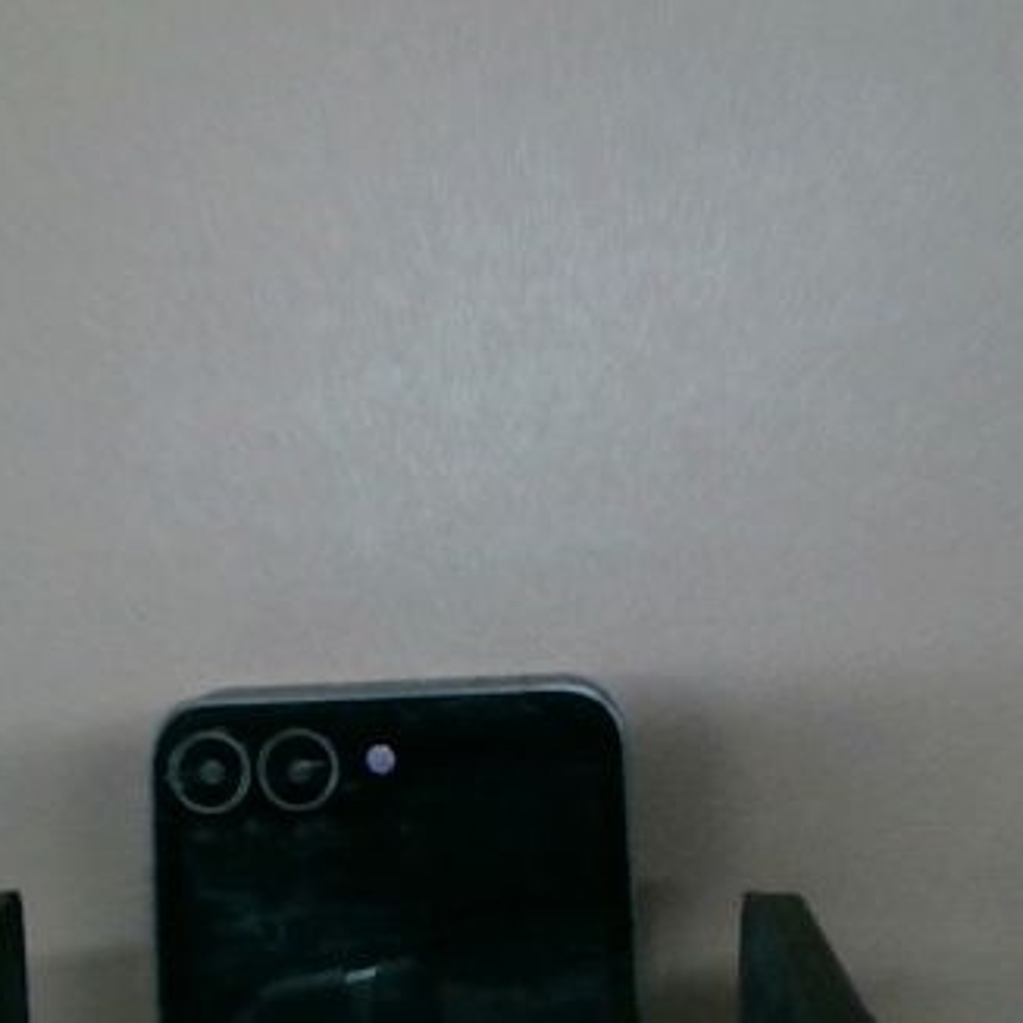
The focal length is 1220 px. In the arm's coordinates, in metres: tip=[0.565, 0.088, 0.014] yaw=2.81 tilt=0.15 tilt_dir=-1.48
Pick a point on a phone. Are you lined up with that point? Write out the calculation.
Phone: pixel (398, 965)
Where the gripper would land: (385, 918)
Offset right in the image ≈ 0.001 m
Offset up in the image ≈ -0.007 m
Image right, in the arm's axes = (cos(yaw), sin(yaw)) = (cos(2.81), sin(2.81)) = (-0.946, 0.326)
Image up, in the arm's axes = (-sin(yaw), cos(yaw)) = (-0.326, -0.946)
Move = offset right * image right + offset up * image up = 0.001 * (-0.946, 0.326) + (-0.007) * (-0.326, -0.946) = (0.001, 0.007) m
New position = tip + move = (0.565, 0.088) + (0.001, 0.007) = (0.566, 0.095) m
Distance to move = sqrt(0.001^2 + 0.007^2) = 0.007 m
Lined up (within 0.02 m)? 0.007 < 0.02, so yes
